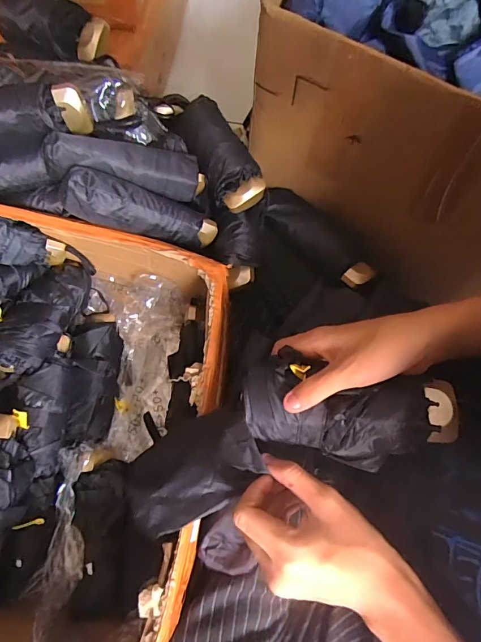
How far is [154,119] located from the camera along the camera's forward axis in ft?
1.708

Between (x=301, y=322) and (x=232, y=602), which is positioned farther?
(x=301, y=322)

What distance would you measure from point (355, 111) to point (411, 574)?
396mm

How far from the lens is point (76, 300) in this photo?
1.686 ft

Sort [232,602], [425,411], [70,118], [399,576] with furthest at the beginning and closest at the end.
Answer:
[70,118], [232,602], [425,411], [399,576]

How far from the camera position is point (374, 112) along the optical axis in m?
0.382

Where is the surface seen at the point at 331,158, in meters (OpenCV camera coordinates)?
(0.103, -0.184, 0.454)

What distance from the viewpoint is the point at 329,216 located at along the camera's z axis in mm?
502

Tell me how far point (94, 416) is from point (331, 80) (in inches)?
18.18

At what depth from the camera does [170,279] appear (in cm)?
51.9

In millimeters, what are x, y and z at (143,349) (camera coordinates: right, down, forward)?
(-137, 40, 566)

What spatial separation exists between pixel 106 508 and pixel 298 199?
1.442 ft

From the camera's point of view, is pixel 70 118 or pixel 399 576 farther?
pixel 70 118

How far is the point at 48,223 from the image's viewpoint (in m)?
0.447

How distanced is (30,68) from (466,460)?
58.1cm

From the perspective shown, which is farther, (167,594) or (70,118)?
(70,118)

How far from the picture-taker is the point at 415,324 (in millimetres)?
299

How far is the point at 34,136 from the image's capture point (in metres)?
0.421

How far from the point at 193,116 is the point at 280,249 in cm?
20.6

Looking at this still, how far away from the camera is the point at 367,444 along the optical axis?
30.8cm

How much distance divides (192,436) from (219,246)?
0.802 feet

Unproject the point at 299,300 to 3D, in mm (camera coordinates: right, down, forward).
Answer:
(74, -25, 505)

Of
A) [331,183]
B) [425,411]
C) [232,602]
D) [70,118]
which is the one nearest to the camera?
[425,411]
